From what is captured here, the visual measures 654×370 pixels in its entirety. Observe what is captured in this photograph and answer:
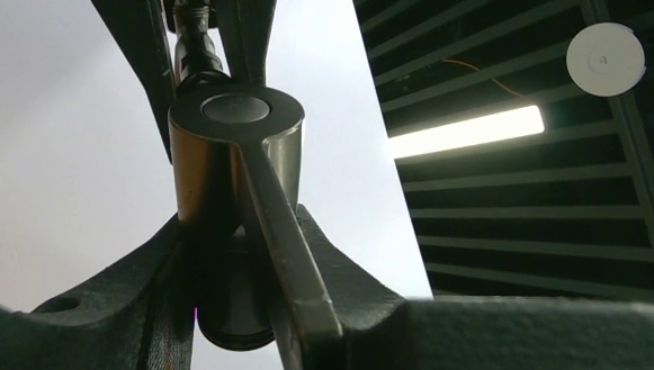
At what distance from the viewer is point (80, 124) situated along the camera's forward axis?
27.25 inches

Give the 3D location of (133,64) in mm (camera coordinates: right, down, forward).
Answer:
(-67, -42, 159)

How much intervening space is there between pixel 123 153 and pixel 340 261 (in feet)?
2.316

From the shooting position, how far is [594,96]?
1756 mm

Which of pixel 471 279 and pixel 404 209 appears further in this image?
pixel 471 279

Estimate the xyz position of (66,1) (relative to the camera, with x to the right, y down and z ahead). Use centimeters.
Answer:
(-40.3, -28.4, 68.7)

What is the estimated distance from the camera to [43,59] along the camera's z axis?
26.28 inches

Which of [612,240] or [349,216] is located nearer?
[349,216]

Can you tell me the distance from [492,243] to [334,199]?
161.1cm

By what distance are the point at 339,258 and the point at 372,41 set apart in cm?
267.8

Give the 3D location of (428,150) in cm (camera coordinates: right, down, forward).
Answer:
(48.1, -17.3, 242.1)

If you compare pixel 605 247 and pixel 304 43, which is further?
pixel 605 247

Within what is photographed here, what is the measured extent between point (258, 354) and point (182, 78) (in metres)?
0.727

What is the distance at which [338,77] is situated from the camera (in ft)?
3.040

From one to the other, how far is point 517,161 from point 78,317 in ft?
7.247

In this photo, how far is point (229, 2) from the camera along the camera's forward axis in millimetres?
164

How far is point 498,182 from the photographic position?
2.205 metres

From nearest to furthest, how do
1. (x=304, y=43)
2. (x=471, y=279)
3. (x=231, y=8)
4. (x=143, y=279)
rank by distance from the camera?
(x=143, y=279)
(x=231, y=8)
(x=304, y=43)
(x=471, y=279)

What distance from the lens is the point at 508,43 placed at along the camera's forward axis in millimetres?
1979

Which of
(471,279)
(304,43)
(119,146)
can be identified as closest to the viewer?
(119,146)

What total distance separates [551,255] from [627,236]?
13.01 inches

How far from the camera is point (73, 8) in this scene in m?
0.692

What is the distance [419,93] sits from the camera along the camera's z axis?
2.462 metres
